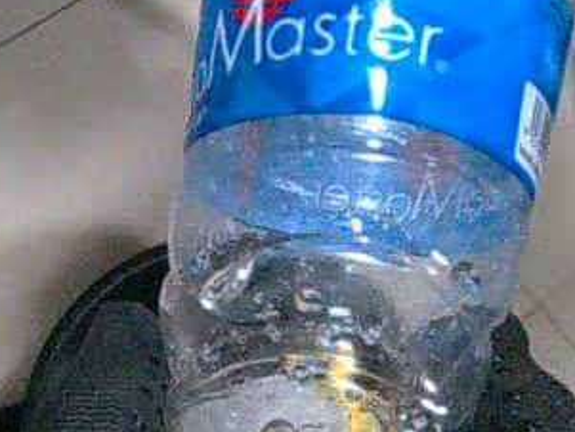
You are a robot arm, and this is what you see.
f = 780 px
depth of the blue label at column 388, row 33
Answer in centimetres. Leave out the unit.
8.5
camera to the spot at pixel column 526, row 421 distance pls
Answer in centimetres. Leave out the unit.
7.3
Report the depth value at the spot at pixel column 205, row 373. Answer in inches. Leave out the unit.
3.4
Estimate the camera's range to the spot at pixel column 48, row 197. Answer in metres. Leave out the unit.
0.755
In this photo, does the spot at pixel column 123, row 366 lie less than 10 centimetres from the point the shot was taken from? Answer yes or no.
Yes.
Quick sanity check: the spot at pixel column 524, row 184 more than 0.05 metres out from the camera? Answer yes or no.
Yes.
